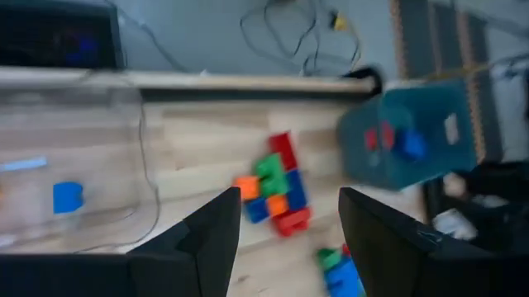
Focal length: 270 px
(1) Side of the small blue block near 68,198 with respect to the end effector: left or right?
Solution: Left for the small blue block near 68,198.
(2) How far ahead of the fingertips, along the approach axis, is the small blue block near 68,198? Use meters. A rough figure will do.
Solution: Something like 0.16 meters.
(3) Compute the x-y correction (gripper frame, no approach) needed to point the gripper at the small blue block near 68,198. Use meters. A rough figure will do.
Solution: It's 0.23 meters left and 0.09 meters down in the gripper's frame.
